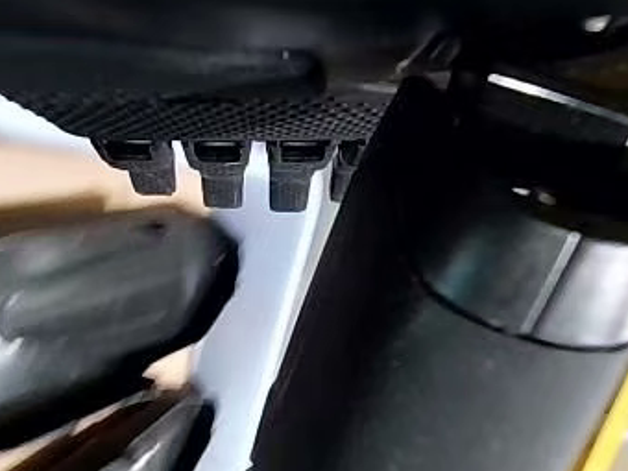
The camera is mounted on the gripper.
For the log: distance between the surface at column 32, row 72 and the surface at column 156, row 250? Answer in a sentence.
The surface at column 156, row 250 lies at a distance from the surface at column 32, row 72 of about 358 mm.

Tell me if the surface at column 292, row 346 is nearer to the camera than 47 mm.
No.

Distance from camera to the surface at column 156, row 250: does it exceed 300 mm?
Yes.

In this picture, how far from the camera is the surface at column 39, row 272? Answer in a sentence.
Relative to the camera, the surface at column 39, row 272 sits at a depth of 325 mm.

what depth is the surface at column 348, row 128 at
Answer in a sentence.
The surface at column 348, row 128 has a depth from the camera of 96 mm.

Find the distance between the surface at column 117, row 211 and the camera. Answer in a sentence.
In camera coordinates, the surface at column 117, row 211 has a depth of 382 mm.

